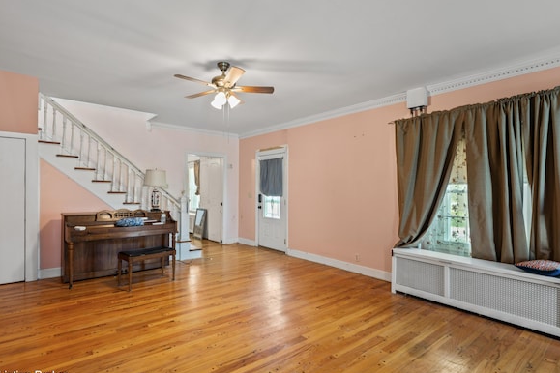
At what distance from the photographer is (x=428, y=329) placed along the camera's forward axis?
117 inches

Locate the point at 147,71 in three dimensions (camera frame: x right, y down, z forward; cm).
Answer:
(-156, -135, 353)

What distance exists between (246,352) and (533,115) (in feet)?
11.8

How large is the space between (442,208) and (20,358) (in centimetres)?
454

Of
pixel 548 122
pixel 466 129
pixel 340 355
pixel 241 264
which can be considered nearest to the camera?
pixel 340 355

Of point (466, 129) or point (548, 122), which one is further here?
point (466, 129)

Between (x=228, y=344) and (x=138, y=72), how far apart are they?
123 inches

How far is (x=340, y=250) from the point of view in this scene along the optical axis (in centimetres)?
512

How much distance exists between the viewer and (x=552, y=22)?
2609 mm

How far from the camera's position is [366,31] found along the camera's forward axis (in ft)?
8.89

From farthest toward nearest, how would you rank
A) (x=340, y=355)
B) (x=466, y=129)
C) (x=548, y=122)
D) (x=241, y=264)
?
(x=241, y=264), (x=466, y=129), (x=548, y=122), (x=340, y=355)

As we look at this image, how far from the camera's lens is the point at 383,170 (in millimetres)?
4570

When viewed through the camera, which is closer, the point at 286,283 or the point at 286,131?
the point at 286,283

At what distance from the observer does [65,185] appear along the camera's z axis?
4.34m

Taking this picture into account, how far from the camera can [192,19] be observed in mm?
2478

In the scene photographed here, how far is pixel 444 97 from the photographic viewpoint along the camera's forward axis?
13.1 feet

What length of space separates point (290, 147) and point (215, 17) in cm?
376

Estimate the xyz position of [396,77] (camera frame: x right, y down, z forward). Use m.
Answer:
(1.41, -1.33, 3.78)

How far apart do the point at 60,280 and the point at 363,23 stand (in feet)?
15.9

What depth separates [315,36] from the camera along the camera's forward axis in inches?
109

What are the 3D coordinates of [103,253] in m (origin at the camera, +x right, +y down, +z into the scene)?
(-2.61, 1.00, 4.42)

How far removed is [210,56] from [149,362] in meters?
2.83
